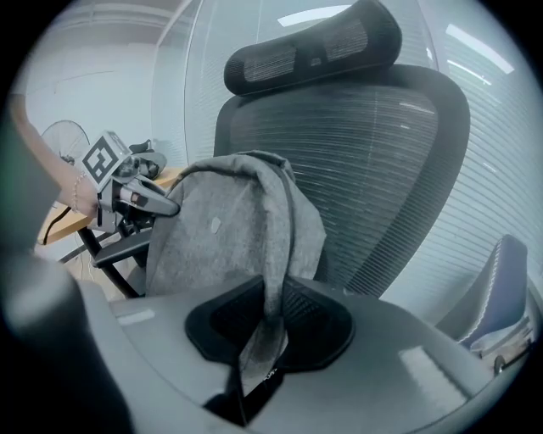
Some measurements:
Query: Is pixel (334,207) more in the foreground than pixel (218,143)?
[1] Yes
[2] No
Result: [1] Yes
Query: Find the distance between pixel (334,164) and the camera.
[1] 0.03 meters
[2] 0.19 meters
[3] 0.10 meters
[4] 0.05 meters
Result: [2] 0.19 meters
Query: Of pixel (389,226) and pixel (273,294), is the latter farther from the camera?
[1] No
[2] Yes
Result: [1] No
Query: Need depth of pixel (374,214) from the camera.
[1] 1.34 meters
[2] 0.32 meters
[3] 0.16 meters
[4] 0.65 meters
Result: [3] 0.16 meters
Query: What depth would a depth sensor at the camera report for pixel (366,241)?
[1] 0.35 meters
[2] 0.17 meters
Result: [2] 0.17 meters
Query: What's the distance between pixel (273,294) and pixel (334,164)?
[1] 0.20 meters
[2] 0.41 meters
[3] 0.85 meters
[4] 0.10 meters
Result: [1] 0.20 meters
